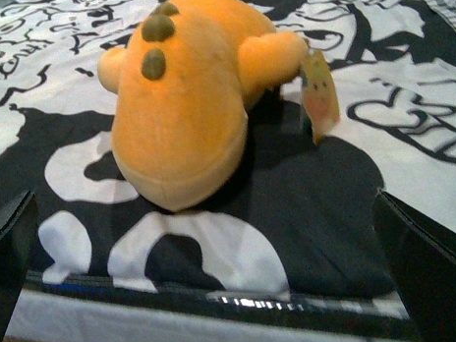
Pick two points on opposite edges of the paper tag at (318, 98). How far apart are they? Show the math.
Actual size ≈ 7.2 cm
Edges: (309, 50), (325, 134)
Size in the image = √((325 - 309)² + (134 - 50)²) = 86 px
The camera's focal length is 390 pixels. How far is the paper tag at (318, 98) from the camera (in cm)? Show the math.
Distance from the camera = focal length · actual size / size in the image = 390 · 7.2 / 86 = 32.7 cm
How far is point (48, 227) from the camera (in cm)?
28.8
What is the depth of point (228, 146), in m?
0.259
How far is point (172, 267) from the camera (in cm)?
24.7
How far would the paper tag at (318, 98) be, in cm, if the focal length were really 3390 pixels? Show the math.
Distance from the camera = focal length · actual size / size in the image = 3390 · 7.2 / 86 = 283.8 cm
